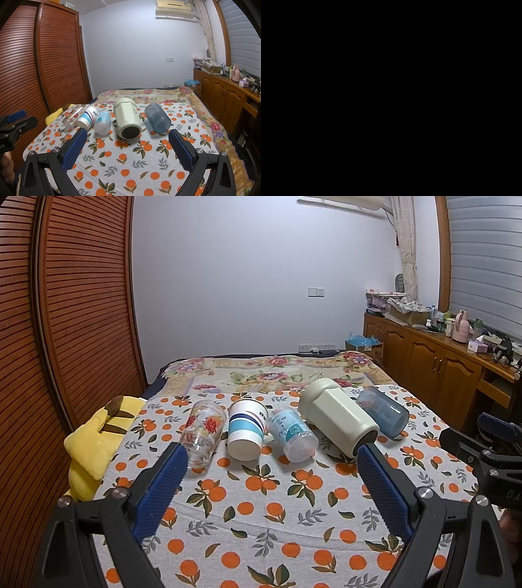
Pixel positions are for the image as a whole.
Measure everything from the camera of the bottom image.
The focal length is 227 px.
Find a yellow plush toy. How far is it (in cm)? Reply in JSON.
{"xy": [95, 437], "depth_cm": 43.9}
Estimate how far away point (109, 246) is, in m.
0.739
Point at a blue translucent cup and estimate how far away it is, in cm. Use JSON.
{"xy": [383, 411], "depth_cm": 38.0}
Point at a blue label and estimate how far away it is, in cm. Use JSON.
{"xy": [292, 438], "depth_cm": 31.8}
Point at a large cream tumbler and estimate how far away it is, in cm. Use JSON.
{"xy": [336, 420], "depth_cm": 33.7}
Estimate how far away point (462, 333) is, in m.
1.213
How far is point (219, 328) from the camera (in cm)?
217.3
